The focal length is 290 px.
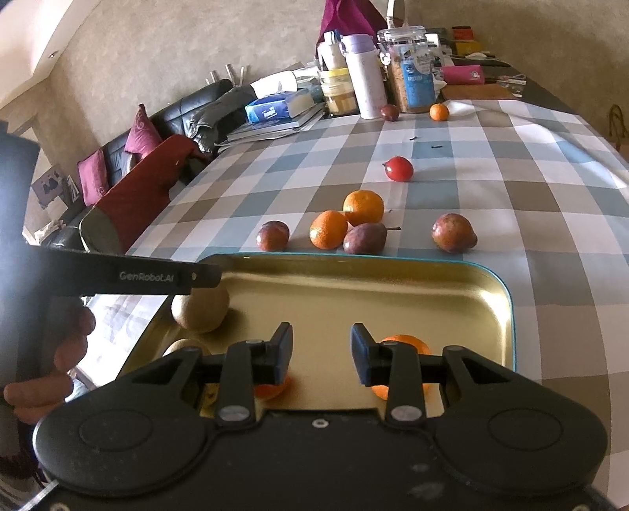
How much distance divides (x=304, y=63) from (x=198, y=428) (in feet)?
6.37

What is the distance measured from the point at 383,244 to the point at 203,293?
0.566 feet

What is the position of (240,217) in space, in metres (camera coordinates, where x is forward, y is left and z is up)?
(0.421, 0.121, 0.060)

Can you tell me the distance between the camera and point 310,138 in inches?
23.11

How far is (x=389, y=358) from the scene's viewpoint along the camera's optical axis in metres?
0.09

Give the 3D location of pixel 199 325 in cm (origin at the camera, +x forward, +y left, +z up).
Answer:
(25.3, 11.5, -6.4)

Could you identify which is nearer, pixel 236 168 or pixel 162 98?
pixel 236 168

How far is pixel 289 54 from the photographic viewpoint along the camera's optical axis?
59.32 inches

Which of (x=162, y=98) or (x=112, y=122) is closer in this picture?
(x=162, y=98)

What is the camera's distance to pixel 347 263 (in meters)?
0.25

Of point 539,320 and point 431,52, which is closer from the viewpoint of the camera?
point 539,320

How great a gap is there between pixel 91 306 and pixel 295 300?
0.38 meters

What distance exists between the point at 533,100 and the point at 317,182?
23.29 inches

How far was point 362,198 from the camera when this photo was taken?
11.87 inches

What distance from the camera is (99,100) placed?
6.827ft

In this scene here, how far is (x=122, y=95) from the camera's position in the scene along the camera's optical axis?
198.9 cm

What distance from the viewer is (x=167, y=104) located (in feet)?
6.52

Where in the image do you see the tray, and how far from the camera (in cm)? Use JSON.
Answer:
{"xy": [507, 298], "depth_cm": 17.1}
